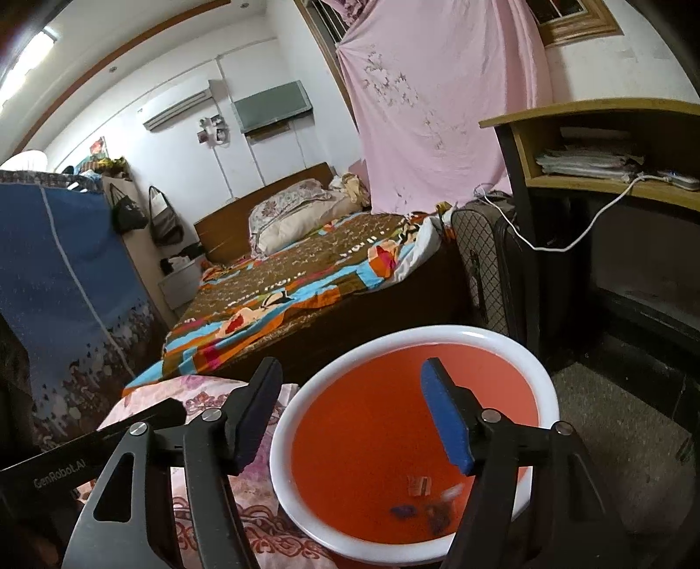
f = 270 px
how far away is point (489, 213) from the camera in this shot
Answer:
58.9 cm.
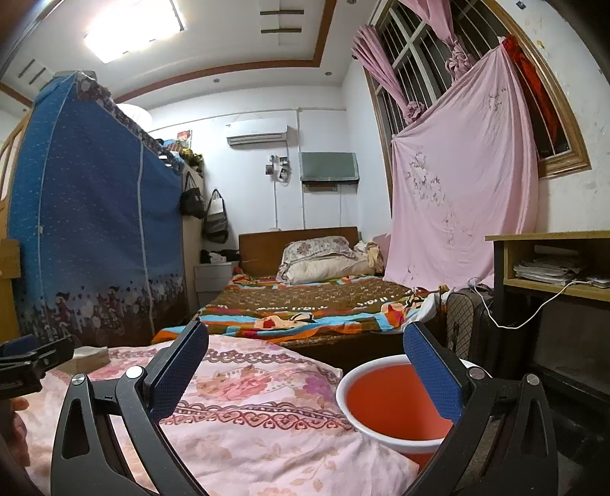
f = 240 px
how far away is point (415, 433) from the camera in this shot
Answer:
35.5 cm.
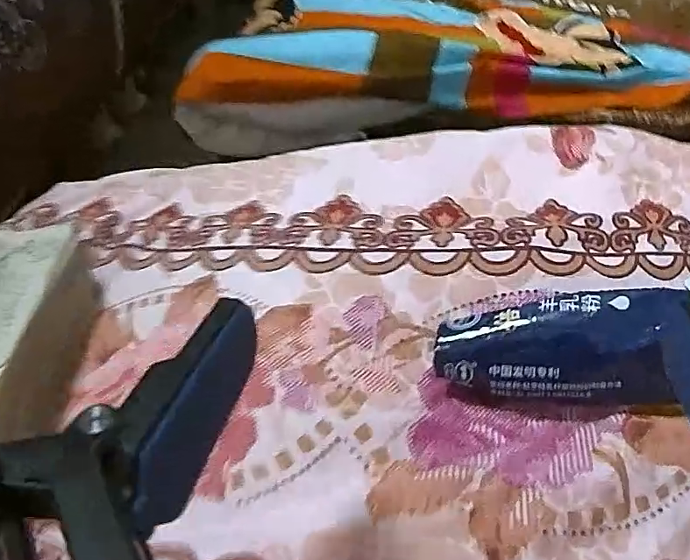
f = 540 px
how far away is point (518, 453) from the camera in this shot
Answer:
16.3 cm.
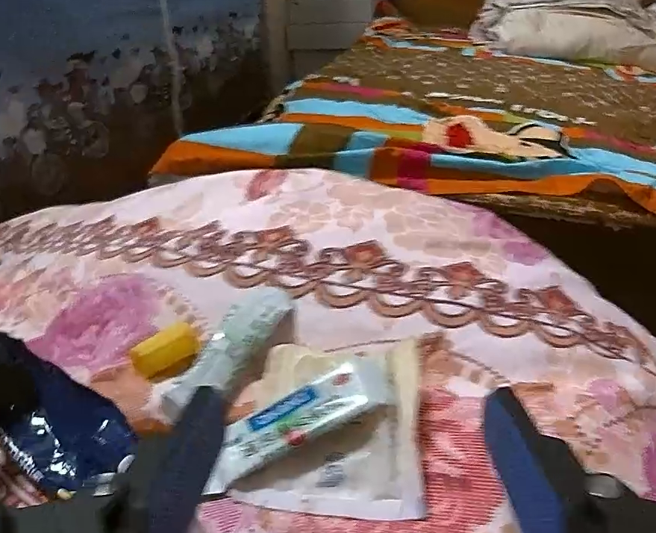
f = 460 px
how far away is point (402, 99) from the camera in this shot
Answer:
86.3 cm.
